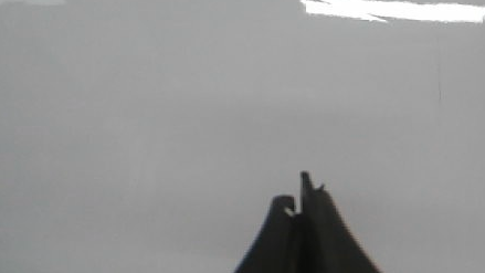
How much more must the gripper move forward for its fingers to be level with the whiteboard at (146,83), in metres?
Approximately 0.239 m.
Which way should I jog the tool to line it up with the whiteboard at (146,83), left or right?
Left.
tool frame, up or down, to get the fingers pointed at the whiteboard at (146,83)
Down.
